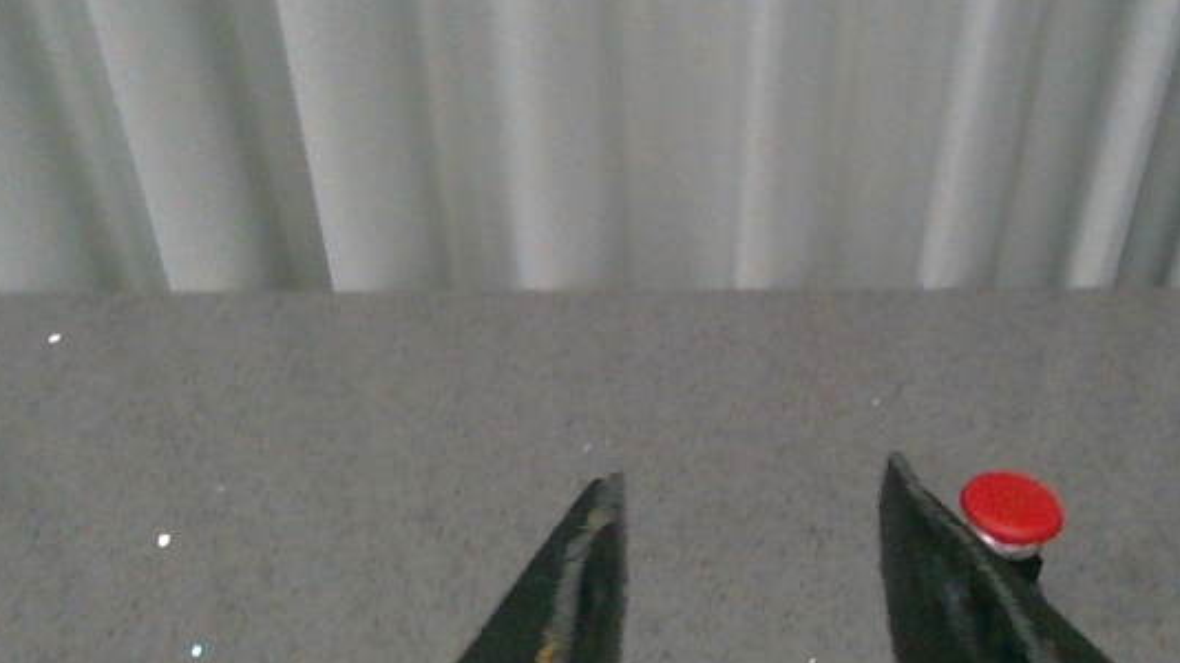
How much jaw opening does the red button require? 4 centimeters
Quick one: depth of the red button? 34 centimeters
